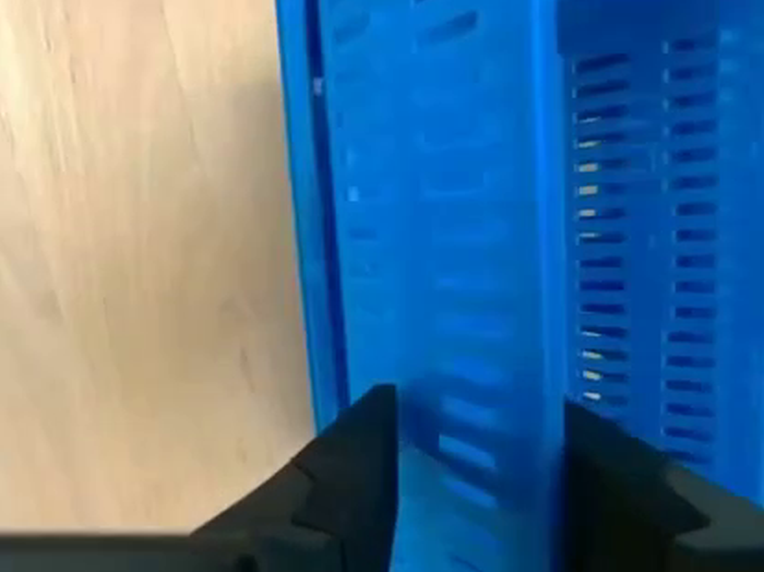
Is the blue basket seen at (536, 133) left or right of the gripper, and by how much? (in millimetres) Count right as positive. -> 7
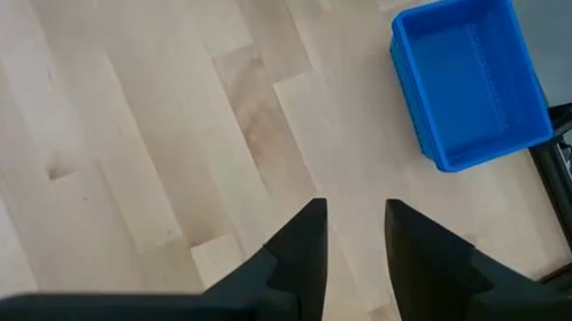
Is the blue basket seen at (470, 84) left or right of the gripper, and by how much? (in millimetres) Positive means right. -> 151
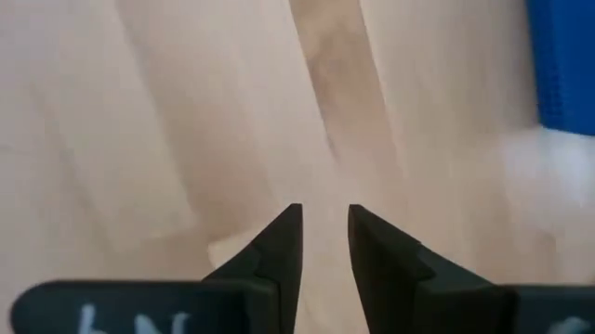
Is the blue basket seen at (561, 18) left or right of the gripper, and by how much? (in millimetres) Positive means right. -> 171
